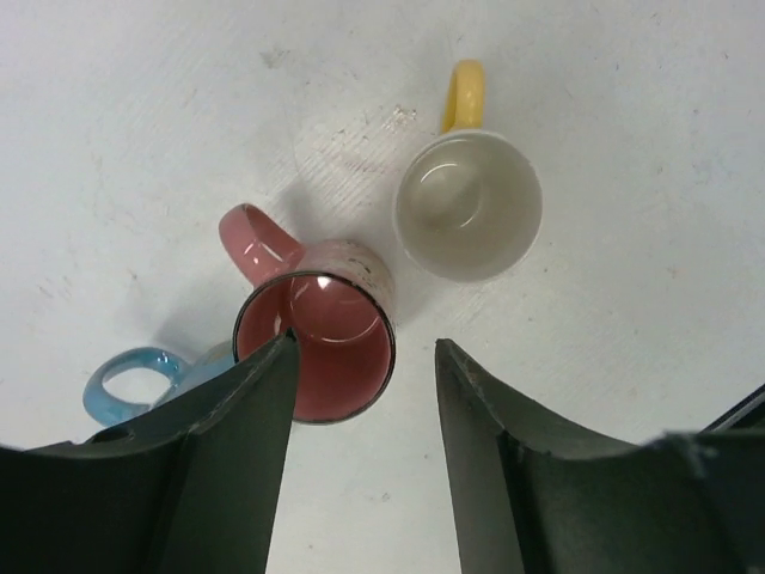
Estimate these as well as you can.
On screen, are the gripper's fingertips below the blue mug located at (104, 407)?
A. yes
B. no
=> B
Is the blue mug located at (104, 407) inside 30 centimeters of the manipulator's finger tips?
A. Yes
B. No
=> A
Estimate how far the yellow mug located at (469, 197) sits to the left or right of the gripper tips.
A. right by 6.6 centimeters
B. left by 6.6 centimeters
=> A
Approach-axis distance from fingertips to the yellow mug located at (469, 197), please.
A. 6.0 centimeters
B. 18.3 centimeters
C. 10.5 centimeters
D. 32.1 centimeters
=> B
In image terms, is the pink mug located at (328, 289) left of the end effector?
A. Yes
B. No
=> A
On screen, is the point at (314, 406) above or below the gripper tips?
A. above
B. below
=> B
